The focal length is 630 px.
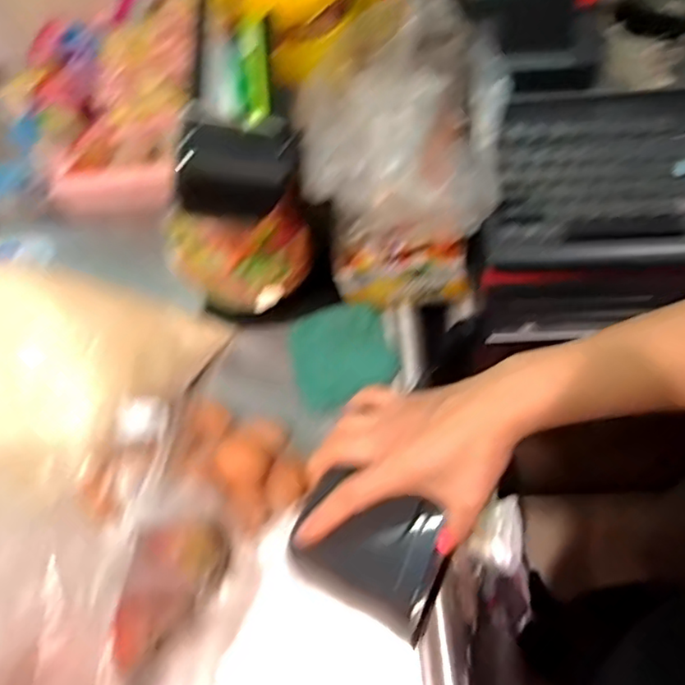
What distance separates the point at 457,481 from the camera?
411 mm

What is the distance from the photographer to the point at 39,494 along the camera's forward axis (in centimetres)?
46.2

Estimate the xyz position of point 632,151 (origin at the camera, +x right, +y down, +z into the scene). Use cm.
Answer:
(27.0, -17.8, 56.4)

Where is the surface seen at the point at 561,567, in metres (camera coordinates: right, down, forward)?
(0.461, 0.467, 1.323)

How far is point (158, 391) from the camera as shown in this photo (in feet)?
1.949

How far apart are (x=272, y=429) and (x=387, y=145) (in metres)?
0.281

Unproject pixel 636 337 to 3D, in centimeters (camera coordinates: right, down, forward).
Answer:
(18.3, -0.3, 38.0)

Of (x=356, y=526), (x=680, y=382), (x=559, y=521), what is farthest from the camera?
(x=559, y=521)

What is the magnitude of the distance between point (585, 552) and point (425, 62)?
1111mm

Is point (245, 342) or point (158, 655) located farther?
point (245, 342)

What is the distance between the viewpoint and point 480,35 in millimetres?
540

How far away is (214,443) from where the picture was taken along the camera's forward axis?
566 millimetres

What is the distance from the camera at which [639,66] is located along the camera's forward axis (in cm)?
54.9

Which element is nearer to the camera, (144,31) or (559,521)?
(144,31)

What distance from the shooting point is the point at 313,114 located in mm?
592

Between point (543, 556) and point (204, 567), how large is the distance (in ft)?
3.224

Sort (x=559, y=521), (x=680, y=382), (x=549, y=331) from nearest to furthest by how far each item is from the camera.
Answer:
(x=680, y=382) < (x=549, y=331) < (x=559, y=521)

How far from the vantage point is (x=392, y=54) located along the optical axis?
0.580m

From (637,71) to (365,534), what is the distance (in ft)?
1.551

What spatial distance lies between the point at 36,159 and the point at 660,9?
2.189ft

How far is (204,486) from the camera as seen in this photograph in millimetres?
541

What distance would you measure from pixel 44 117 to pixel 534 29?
0.525 metres

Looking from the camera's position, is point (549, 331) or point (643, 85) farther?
point (549, 331)
